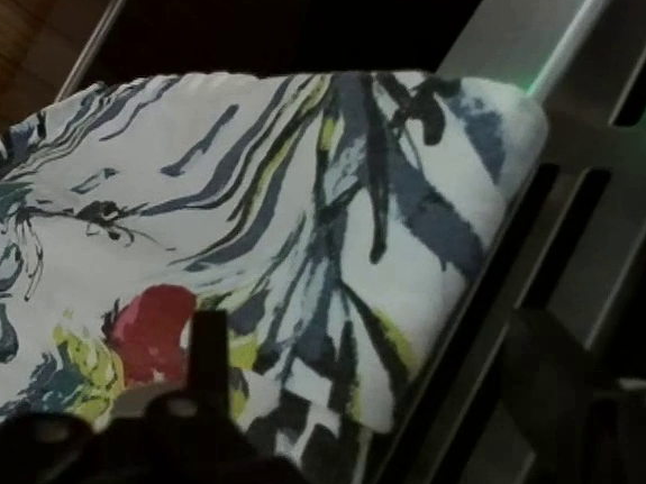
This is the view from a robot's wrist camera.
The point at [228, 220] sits 26cm from the camera.
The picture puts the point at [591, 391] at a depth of 14cm.
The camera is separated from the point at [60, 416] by 11cm.
